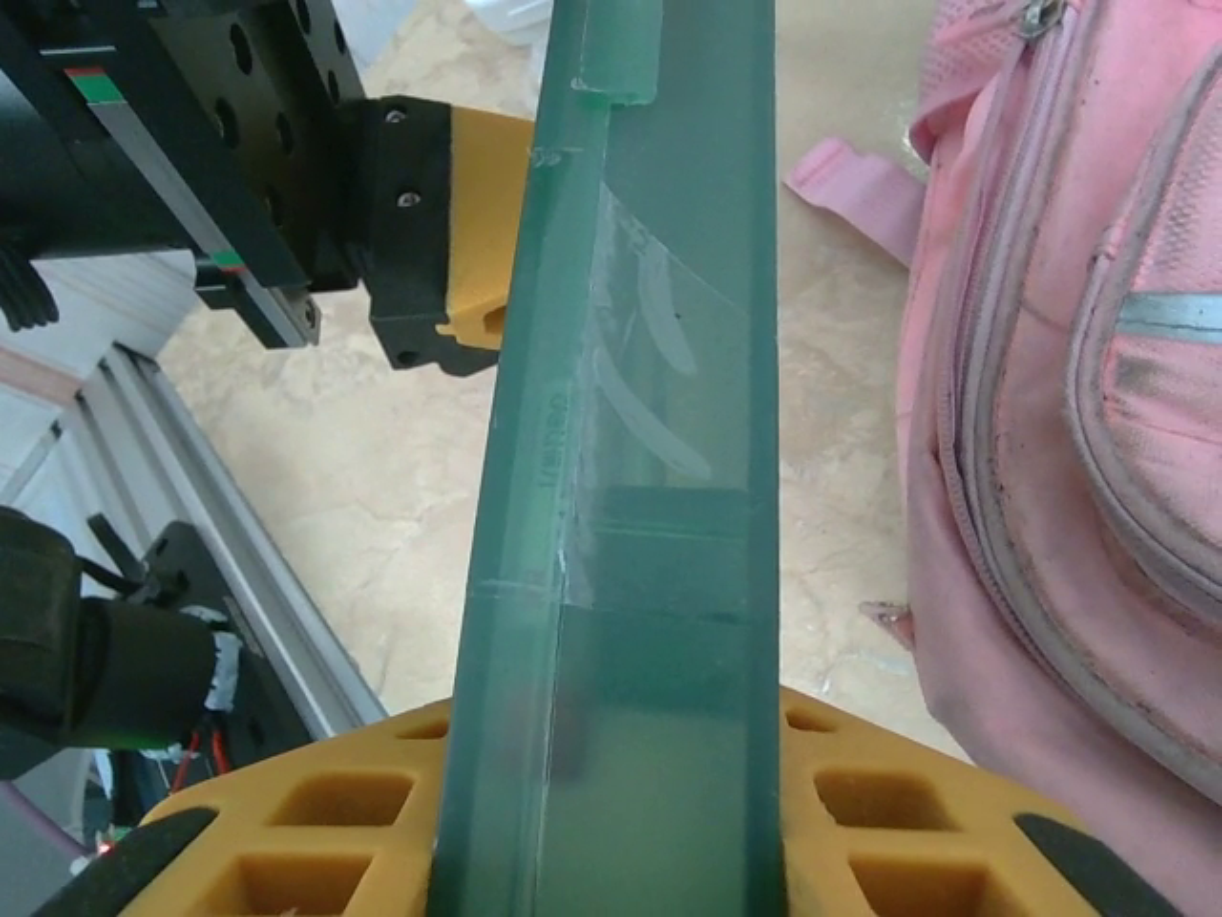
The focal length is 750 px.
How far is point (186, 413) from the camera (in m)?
0.476
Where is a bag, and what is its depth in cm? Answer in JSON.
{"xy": [1058, 411], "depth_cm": 14.8}
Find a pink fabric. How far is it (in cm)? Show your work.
Pixel: (871, 191)
Endpoints: (848, 221), (888, 160)
Span in pixels = √((888 - 848)² + (221 - 160)²) = 73 px
Physical span ≈ 2.7 cm
Depth = focal length × physical span / span in pixels = 750 × 2.7 / 73 = 27.7 cm
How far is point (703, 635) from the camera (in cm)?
6.3
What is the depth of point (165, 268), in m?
0.553
